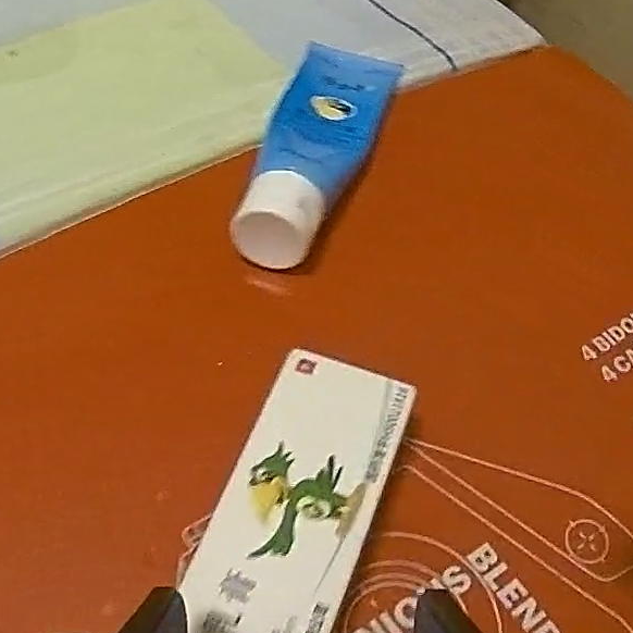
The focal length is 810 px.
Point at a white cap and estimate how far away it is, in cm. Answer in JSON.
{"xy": [280, 215], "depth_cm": 26.6}
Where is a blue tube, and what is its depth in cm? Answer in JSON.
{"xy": [327, 116], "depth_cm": 32.3}
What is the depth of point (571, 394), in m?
0.268
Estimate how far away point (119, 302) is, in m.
0.275
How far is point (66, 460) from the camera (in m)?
0.242
